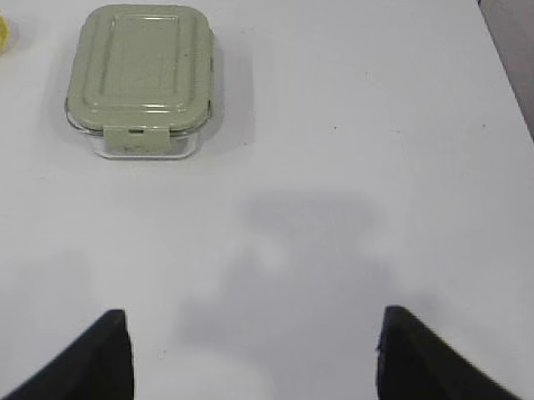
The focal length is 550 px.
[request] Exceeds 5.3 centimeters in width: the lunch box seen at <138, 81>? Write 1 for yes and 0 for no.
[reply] 1
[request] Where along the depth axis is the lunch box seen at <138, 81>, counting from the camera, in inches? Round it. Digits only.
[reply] 16
